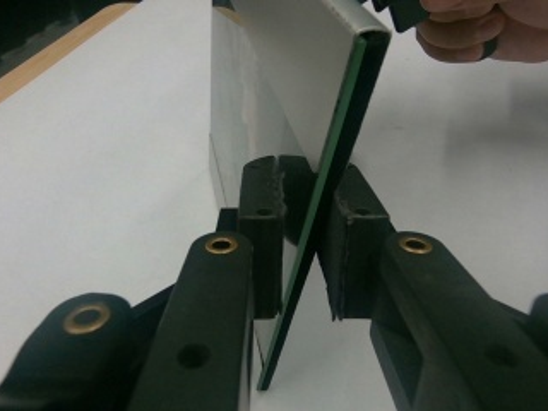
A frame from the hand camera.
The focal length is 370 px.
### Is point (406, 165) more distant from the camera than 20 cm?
Yes

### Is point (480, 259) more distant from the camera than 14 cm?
Yes

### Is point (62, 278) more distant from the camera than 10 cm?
Yes

